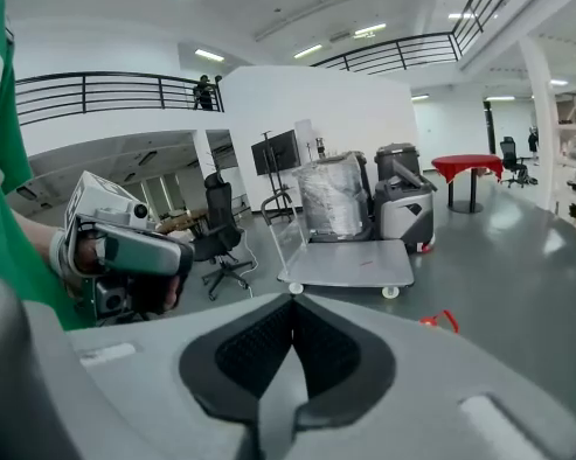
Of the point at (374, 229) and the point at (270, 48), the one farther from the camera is the point at (270, 48).
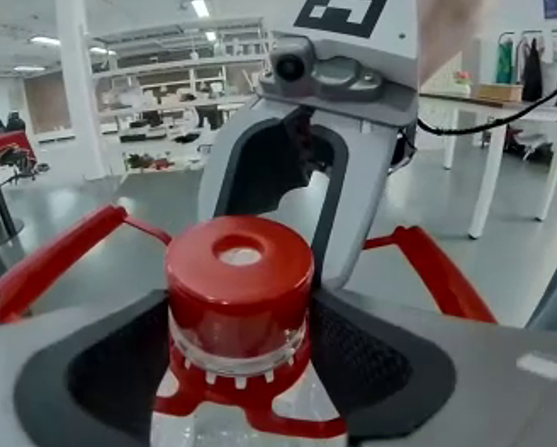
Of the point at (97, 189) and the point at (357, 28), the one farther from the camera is the point at (97, 189).
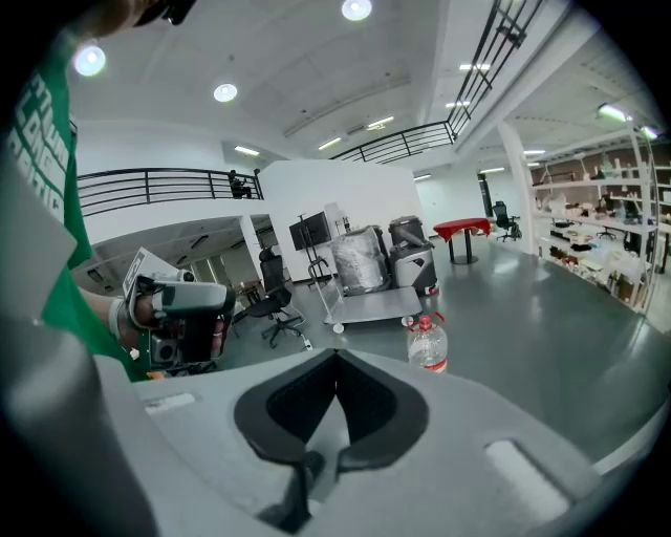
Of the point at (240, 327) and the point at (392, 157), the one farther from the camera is the point at (392, 157).
